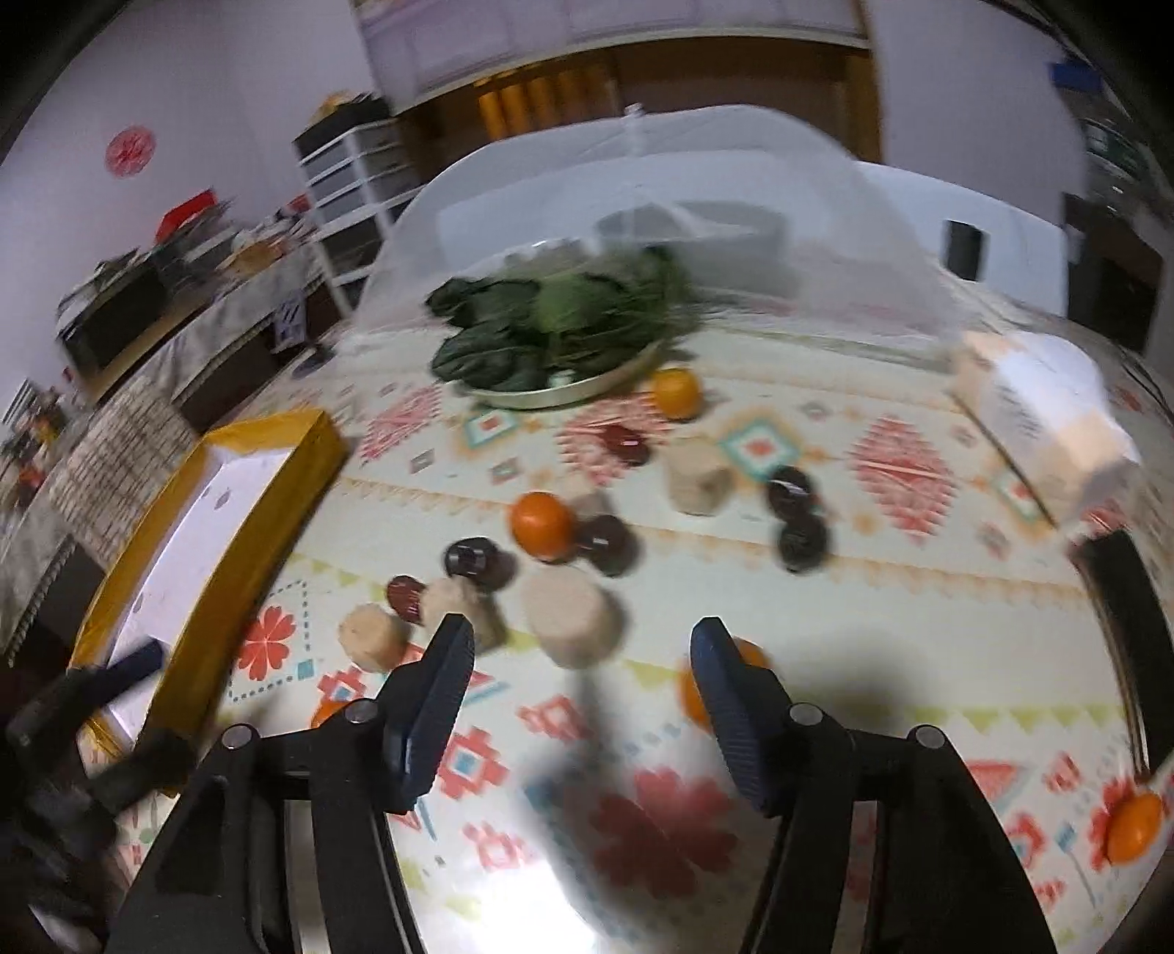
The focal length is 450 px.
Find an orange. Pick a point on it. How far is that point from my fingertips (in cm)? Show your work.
Where the fingertips would meet: pixel (584, 631), depth ~ 12.9 cm
Orange: pixel (540, 518), depth ~ 20.6 cm
Ahead = object depth - fingertip depth = 20.6 - 12.9 = 7.7 cm
Right of the fingertips ~ -1.9 cm
Down from the fingertips ~ -3.1 cm
Total distance = sqrt(ahead**2 + right**2 + down**2) = sqrt(7.7**2 + (-1.9)**2 + (-3.1)**2) = 8.5 cm
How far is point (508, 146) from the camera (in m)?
0.398
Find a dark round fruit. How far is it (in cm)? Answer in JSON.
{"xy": [805, 534], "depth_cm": 17.9}
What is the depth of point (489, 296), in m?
0.308
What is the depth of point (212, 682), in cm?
19.7
